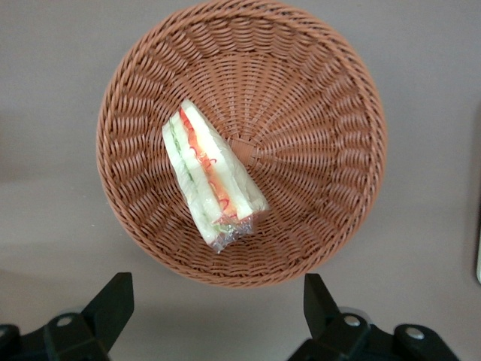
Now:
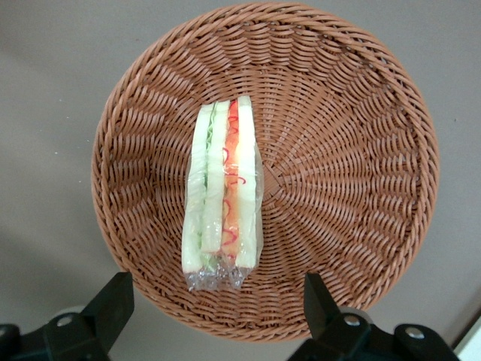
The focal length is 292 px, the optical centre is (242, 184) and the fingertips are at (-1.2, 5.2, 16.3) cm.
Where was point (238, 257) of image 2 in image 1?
[238, 213]
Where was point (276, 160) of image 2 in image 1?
[252, 134]
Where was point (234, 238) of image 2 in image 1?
[227, 202]
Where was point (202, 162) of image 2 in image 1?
[182, 166]
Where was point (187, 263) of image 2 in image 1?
[207, 237]
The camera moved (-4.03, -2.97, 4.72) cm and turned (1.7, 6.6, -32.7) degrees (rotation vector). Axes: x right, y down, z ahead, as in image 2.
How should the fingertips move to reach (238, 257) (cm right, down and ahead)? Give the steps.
In image 1: (238, 213)
Lens distortion: small
With the camera's turn undone = (238, 213) rotated by (-1.7, -6.6, 32.7) degrees = (188, 205)
Disparity in y = 205 - 257 = -52 px
Pixels from centre = 205 - 184 = 21 px
Depth = (focal length * move down - pixels from centre * move ahead) / disparity = (292 * (-2.97) - 21 * 4.72) / (-52) = (-867.24 - 99.12) / (-52) = -966.36 / (-52) = 18.6 cm
Right of the camera = (x - centre x) * depth / focal length = (238 - 242) * 18.6 / 292 = -0.3 cm
Down from the camera = (y - centre y) * depth / focal length = (257 - 184) * 18.6 / 292 = 4.7 cm
From the fingertips = (right, down, depth) - fingertips = (-0.3, 4.7, 18.6) - (-1.2, 5.2, 16.3) = (0.9, -0.5, 2.3) cm
Is that point where the fingertips would close? no
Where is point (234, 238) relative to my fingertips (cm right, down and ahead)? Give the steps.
In image 1: (227, 202)
Lens distortion: small
With the camera's turn undone = (227, 202) rotated by (-1.7, -6.6, 32.7) degrees = (185, 190)
Disparity in x = 185 - 234 = -49 px
Pixels from centre = 185 - 242 = -57 px
Depth = (focal length * move right - pixels from centre * move ahead) / disparity = (292 * (-4.03) - (-57) * 4.72) / (-49) = (-1176.76 - (-269.04)) / (-49) = -907.72 / (-49) = 18.5 cm
Right of the camera = (x - centre x) * depth / focal length = (234 - 242) * 18.5 / 292 = -0.5 cm
Down from the camera = (y - centre y) * depth / focal length = (238 - 184) * 18.5 / 292 = 3.4 cm
From the fingertips = (right, down, depth) - fingertips = (-0.5, 3.4, 18.5) - (-1.2, 5.2, 16.3) = (0.7, -1.8, 2.2) cm
Is that point where the fingertips would close? no
